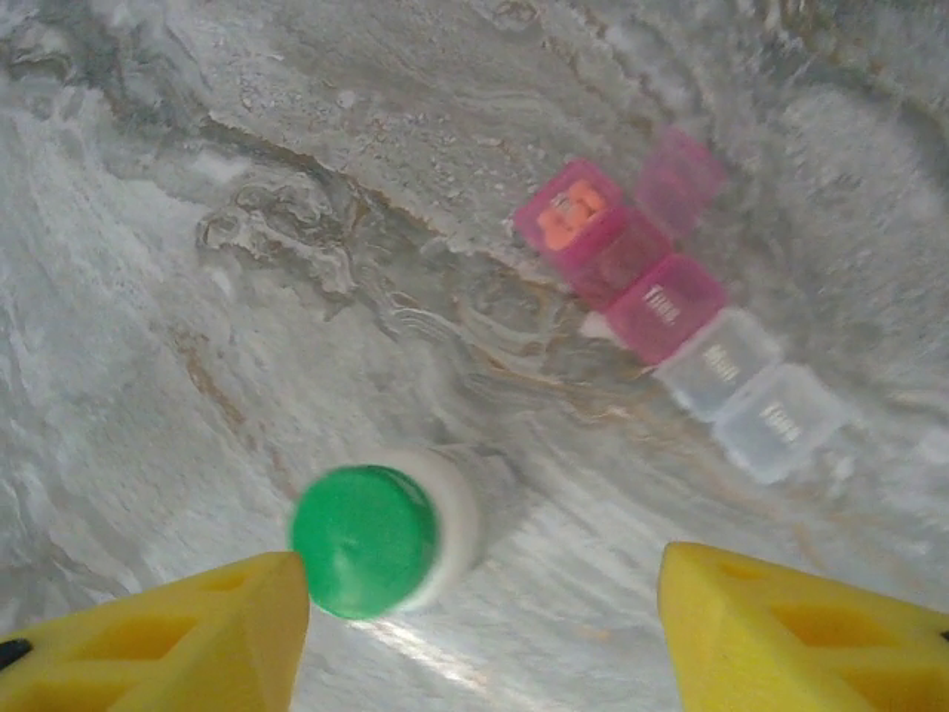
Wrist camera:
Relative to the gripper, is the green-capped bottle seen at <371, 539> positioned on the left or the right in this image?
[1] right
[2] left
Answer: [2]
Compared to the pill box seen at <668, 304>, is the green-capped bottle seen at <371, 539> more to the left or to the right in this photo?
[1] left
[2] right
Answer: [1]
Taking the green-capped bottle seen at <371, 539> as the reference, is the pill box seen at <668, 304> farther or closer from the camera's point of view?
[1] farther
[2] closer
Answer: [1]
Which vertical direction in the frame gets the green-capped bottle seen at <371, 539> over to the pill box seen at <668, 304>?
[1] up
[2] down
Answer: [1]
